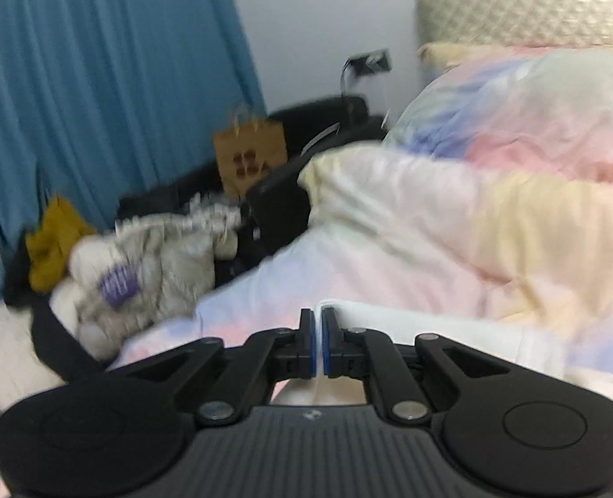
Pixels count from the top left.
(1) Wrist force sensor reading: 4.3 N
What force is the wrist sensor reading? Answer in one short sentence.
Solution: The wrist force sensor reads 4.3 N.
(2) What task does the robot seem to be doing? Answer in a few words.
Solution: Handling bedding on a bed
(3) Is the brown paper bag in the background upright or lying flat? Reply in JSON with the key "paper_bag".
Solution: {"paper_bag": "upright"}
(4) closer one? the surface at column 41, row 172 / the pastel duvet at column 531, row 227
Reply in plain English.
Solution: It's the pastel duvet at column 531, row 227.
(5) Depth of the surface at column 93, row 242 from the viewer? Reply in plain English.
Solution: It's roughly 73.0 cm from the lens.
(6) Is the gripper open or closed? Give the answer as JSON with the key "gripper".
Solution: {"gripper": "closed"}
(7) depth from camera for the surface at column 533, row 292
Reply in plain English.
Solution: The camera is 29.7 cm from the surface at column 533, row 292.
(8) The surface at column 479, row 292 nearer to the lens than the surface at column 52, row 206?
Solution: yes
